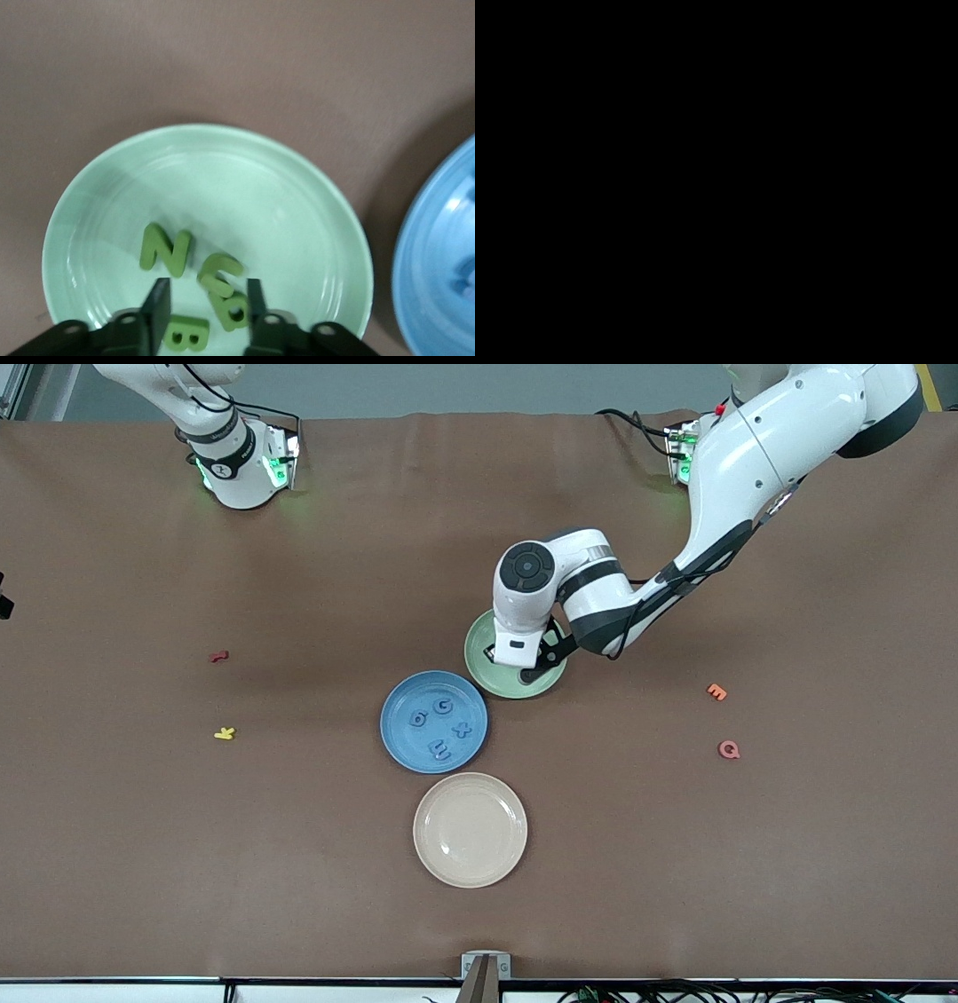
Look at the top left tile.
the pale green plate at (x=270, y=197) distance from viewpoint: 0.186 m
pre-approach gripper alignment for the pale green plate at (x=270, y=197): right by 0.037 m / up by 0.057 m
